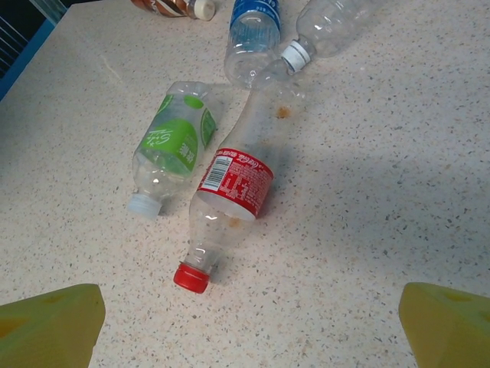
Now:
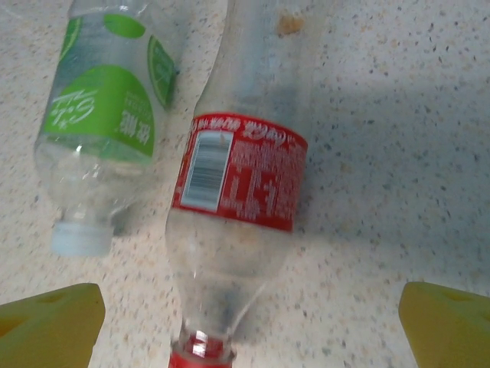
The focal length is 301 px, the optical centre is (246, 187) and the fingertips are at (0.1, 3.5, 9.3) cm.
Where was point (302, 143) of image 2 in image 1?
[268, 171]
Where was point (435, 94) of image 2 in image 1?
[353, 161]
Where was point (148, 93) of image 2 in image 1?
[197, 136]
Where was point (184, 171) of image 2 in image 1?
[206, 174]
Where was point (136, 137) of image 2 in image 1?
[186, 158]
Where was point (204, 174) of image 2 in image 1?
[214, 175]
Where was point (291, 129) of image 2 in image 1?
[262, 162]
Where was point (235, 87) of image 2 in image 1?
[239, 139]
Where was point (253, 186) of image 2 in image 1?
[236, 183]
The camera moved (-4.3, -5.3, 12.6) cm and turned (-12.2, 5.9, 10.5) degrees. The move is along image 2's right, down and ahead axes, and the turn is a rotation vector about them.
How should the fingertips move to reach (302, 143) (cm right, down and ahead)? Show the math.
Match in image 1: (268, 171)
Lens distortion: small
With the camera's turn undone = (268, 171) rotated by (12.2, -5.9, -10.5) degrees = (228, 104)
Parallax in x = 228 - 302 = -74 px
Pixels from centre = 228 - 246 = -18 px
Depth = (focal length * move right - pixels from centre * move ahead) / parallax = (301 * (-4.3) - (-18) * 12.6) / (-74) = (-1294.3 - (-226.8)) / (-74) = -1067.5 / (-74) = 14.4 cm
Right of the camera = (x - centre x) * depth / focal length = (302 - 246) * 14.4 / 301 = 2.7 cm
Down from the camera = (y - centre y) * depth / focal length = (143 - 187) * 14.4 / 301 = -2.1 cm
From the fingertips = (right, down, depth) - fingertips = (2.7, -2.1, 14.4) - (0.1, 3.5, 9.3) = (2.6, -5.6, 5.1) cm
Would closing now pinch that exact spot? no
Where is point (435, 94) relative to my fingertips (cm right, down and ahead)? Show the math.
Match in image 1: (353, 161)
Lens distortion: small
With the camera's turn undone = (353, 161) rotated by (12.2, -5.9, -10.5) degrees = (311, 79)
Parallax in x = 311 - 435 = -124 px
Pixels from centre = 311 - 246 = 65 px
Depth = (focal length * move right - pixels from centre * move ahead) / parallax = (301 * (-4.3) - 65 * 12.6) / (-124) = (-1294.3 - 819) / (-124) = -2113.3 / (-124) = 17.0 cm
Right of the camera = (x - centre x) * depth / focal length = (435 - 246) * 17.0 / 301 = 10.7 cm
Down from the camera = (y - centre y) * depth / focal length = (94 - 187) * 17.0 / 301 = -5.3 cm
From the fingertips = (right, down, depth) - fingertips = (10.7, -5.3, 17.0) - (0.1, 3.5, 9.3) = (10.6, -8.8, 7.7) cm
Would closing now pinch that exact spot? no
